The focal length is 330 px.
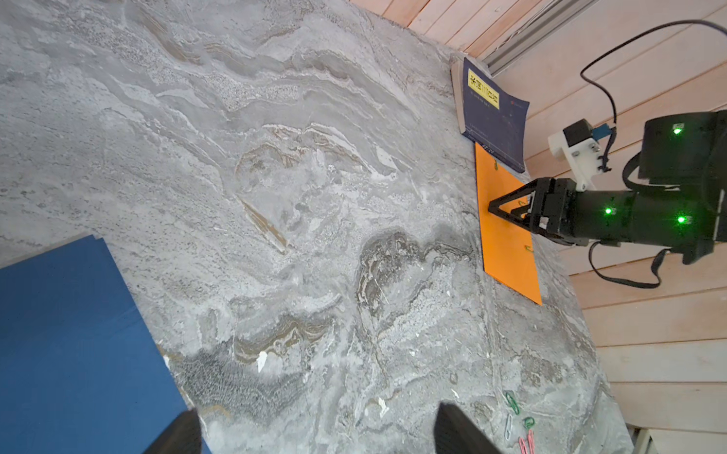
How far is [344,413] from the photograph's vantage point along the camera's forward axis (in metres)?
0.248

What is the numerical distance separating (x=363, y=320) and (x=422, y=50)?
17.02 inches

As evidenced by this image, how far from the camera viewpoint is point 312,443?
0.224 m

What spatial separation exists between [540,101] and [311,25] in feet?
1.747

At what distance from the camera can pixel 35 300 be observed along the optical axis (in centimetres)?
14.6

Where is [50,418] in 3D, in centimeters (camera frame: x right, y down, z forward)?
(-15.2, 8.7, 13.7)

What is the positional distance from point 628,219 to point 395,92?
0.979 feet

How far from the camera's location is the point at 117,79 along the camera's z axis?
0.208 m

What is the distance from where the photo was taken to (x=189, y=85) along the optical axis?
0.804ft

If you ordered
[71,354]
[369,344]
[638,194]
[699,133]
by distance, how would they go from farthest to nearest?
1. [638,194]
2. [699,133]
3. [369,344]
4. [71,354]

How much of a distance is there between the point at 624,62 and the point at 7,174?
82.2 cm

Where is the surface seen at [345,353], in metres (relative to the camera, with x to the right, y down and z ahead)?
(-0.017, 0.097, 0.266)

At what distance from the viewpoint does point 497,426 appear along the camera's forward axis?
369mm

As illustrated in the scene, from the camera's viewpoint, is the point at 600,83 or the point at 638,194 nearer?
the point at 638,194

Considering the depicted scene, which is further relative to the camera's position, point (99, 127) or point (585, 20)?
point (585, 20)

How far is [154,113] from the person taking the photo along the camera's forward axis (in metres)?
0.219

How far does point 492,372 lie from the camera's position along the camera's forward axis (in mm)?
393

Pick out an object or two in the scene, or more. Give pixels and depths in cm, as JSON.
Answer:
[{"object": "flat dark-blue paper sheet", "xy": [11, 365], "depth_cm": 13.3}]
